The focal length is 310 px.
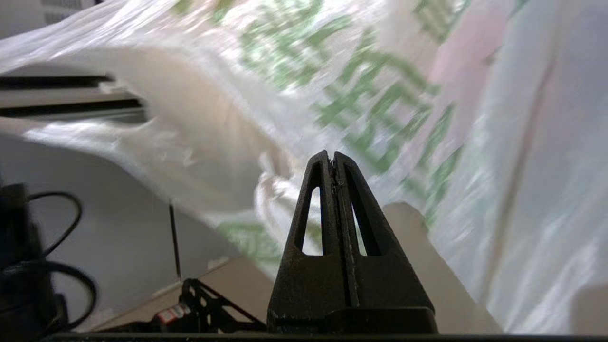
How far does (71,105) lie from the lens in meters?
0.754

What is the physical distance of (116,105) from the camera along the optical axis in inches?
31.83
